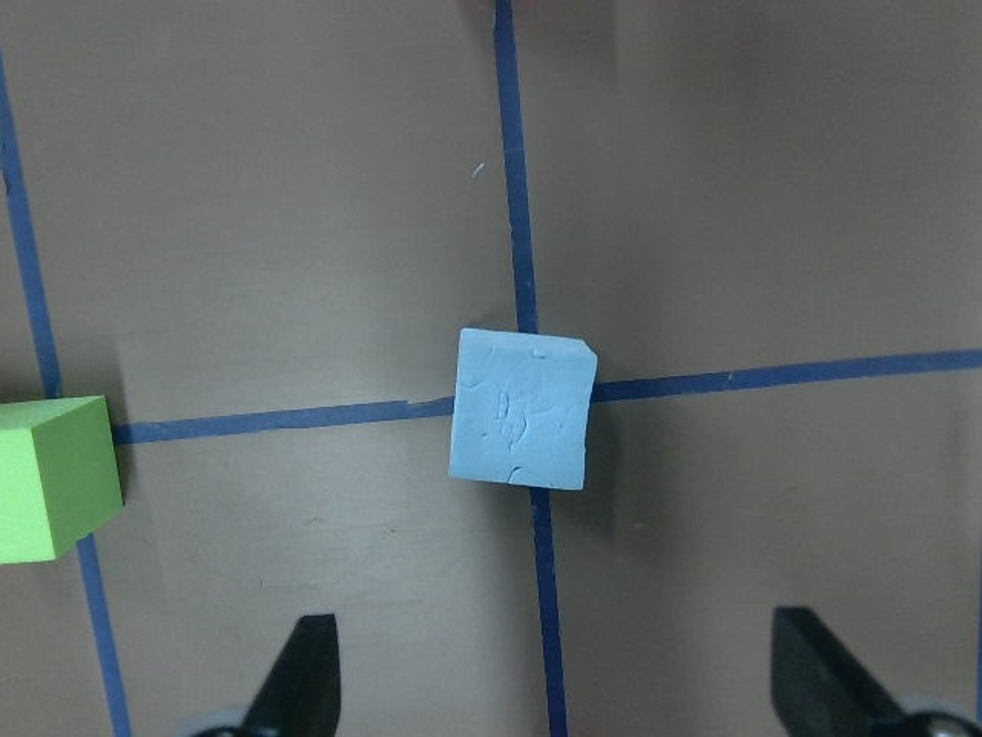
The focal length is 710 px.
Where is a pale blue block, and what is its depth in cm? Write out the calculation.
Location: (523, 384)
Opposite edges: (455, 402), (586, 416)
Size in pixels = √((586 − 455)² + (416 − 402)²) = 132 px
Actual size ≈ 5.8 cm
Depth = focal length × actual size ÷ size in pixels = 710 × 5.8 ÷ 132 = 31.2 cm
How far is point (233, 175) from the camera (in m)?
0.351
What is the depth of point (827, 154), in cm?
34.9
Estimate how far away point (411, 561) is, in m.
0.388
